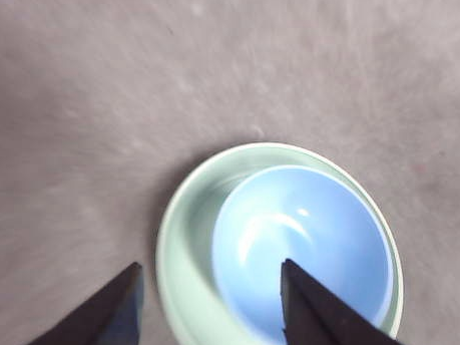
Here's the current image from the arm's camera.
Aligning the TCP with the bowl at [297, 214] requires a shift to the right.
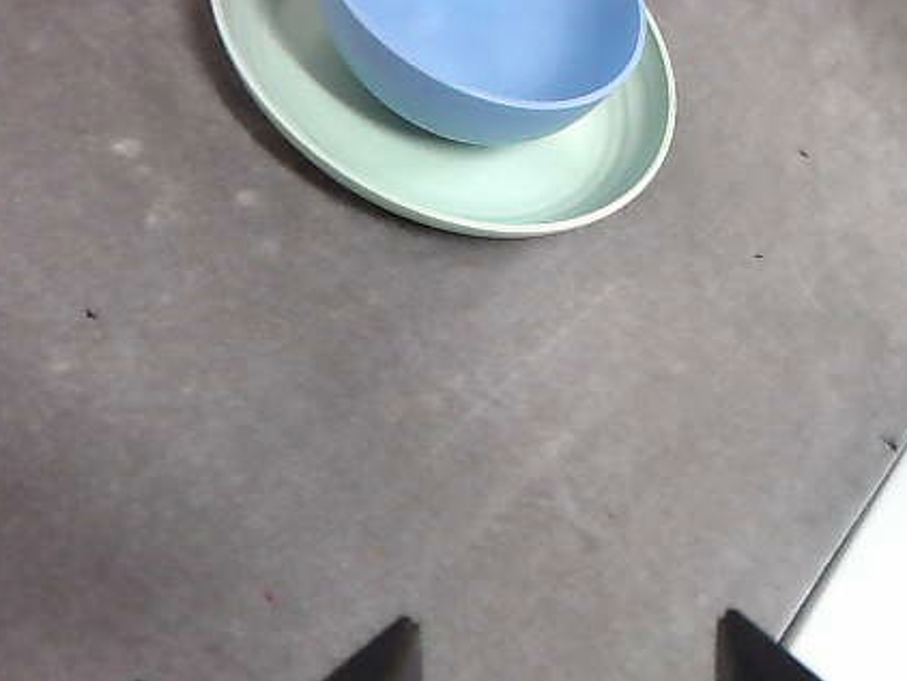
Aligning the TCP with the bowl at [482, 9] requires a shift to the left.
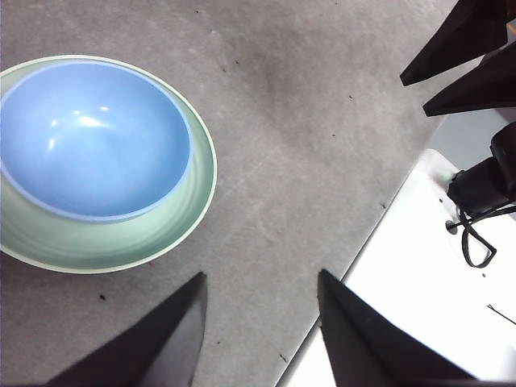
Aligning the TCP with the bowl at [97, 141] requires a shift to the left.
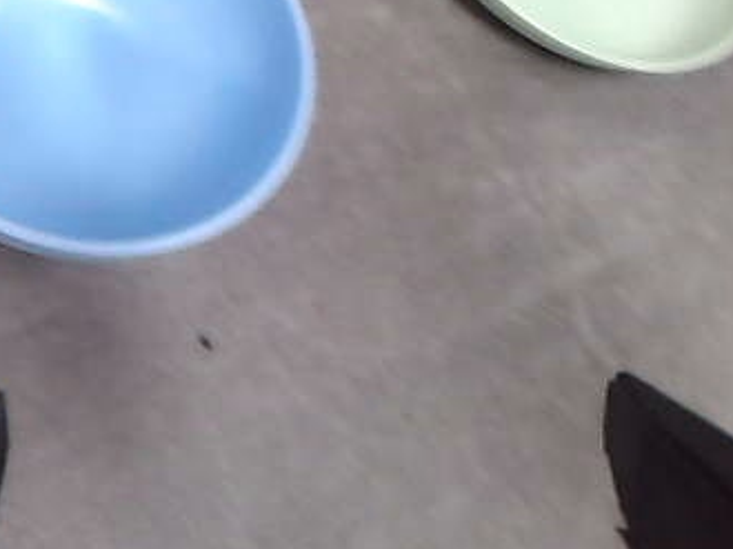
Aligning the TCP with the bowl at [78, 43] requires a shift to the left.
